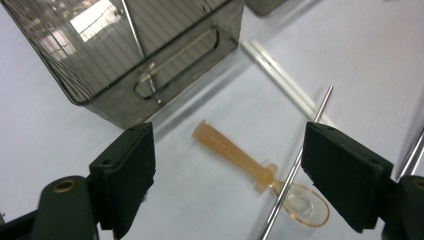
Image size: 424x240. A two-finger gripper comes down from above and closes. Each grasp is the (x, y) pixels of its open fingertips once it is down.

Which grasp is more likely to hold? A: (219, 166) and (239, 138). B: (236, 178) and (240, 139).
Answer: A

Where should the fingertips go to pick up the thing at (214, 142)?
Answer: [[219, 171], [245, 138]]

